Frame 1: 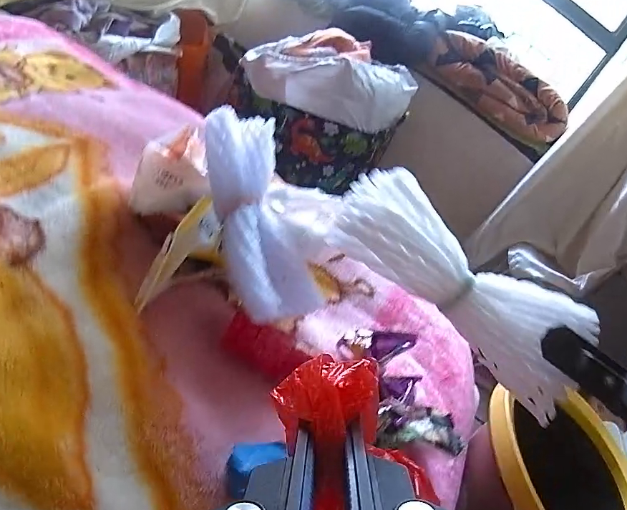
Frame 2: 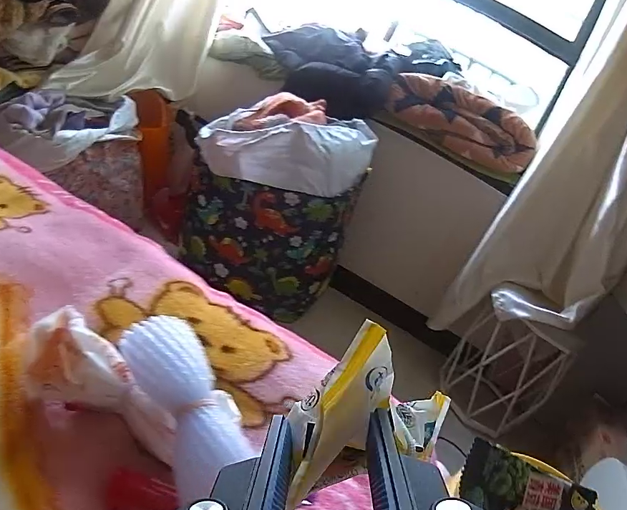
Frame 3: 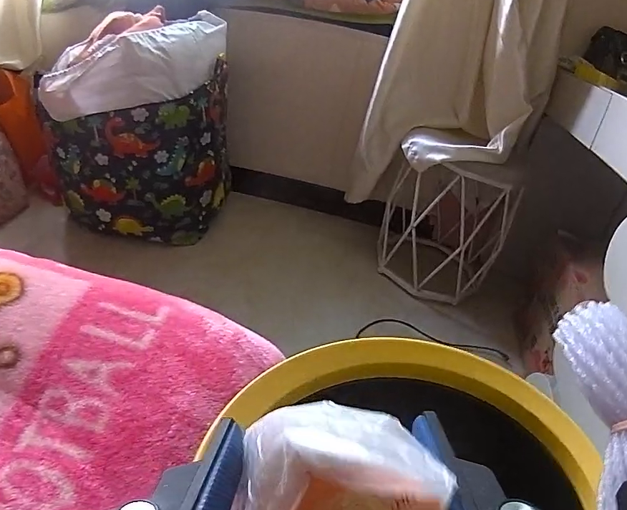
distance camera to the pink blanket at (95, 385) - 10 inches
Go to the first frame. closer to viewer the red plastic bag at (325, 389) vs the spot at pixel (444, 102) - the red plastic bag at (325, 389)
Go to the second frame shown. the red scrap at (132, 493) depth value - 9 inches
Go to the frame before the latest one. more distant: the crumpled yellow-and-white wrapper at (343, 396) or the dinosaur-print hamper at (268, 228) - the dinosaur-print hamper
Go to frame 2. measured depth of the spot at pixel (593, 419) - 42 inches
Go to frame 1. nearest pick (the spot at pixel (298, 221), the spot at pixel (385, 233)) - the spot at pixel (385, 233)
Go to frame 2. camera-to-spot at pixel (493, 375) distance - 56 inches
